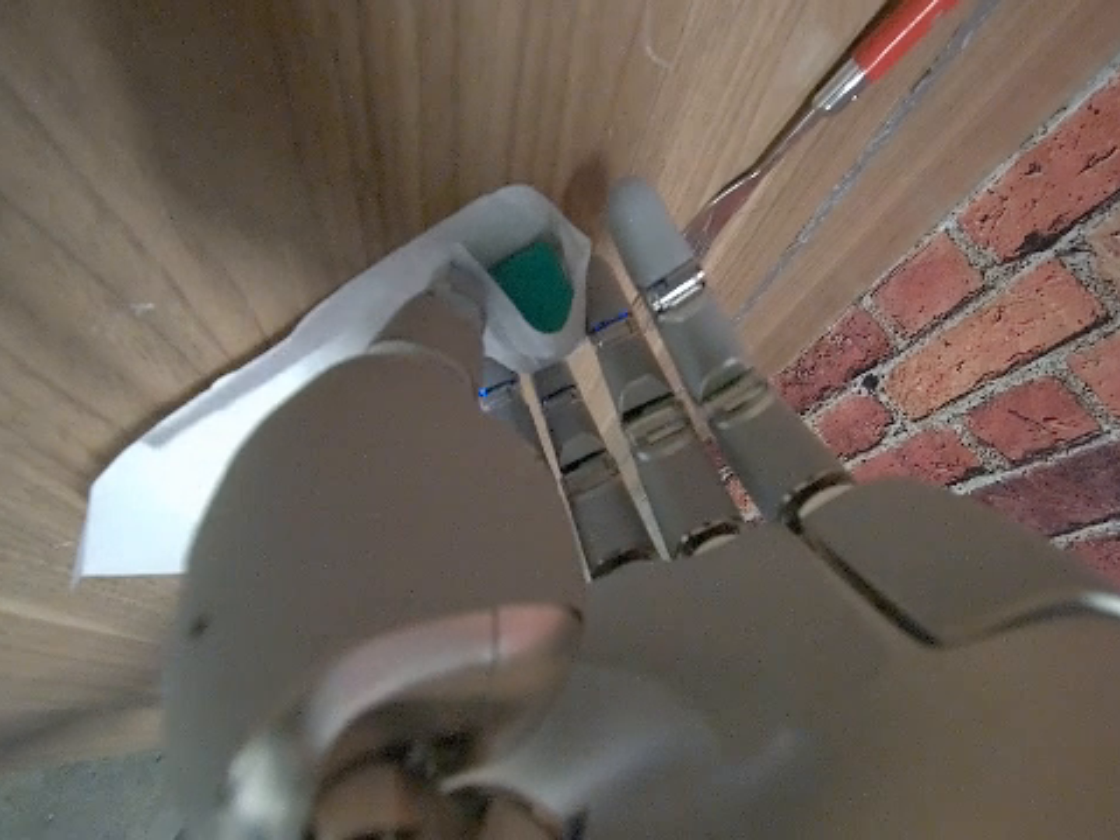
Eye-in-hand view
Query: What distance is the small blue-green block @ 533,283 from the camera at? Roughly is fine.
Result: It's roughly 13 cm from the lens.
